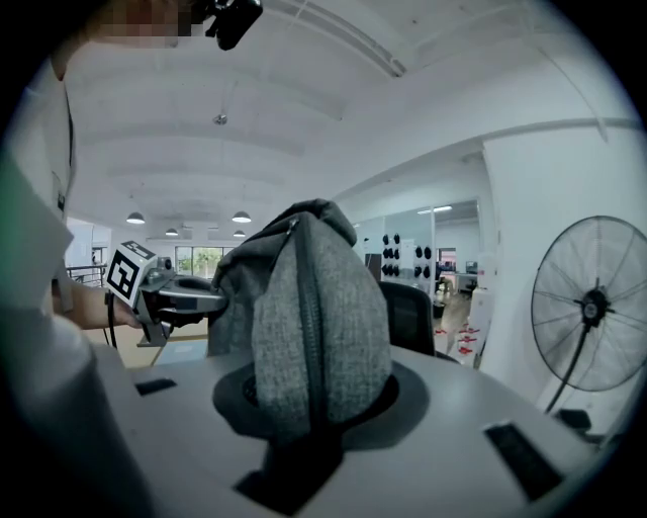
### What's the camera's distance to pixel (x=436, y=317) (metres)?
2.78 m

### Which object, pixel (x=365, y=199) or pixel (x=198, y=211), has more distance to the camera?
pixel (x=198, y=211)

### Estimate how far from the lens pixel (x=456, y=322) is. Report lengths in metres.
2.22 m

### Compare the depth of pixel (x=409, y=156) and pixel (x=229, y=239). Which is farther?
pixel (x=229, y=239)

### Work out how far pixel (x=372, y=219) is from the camera's viewpoint. Report lengths in metres.
4.08 m

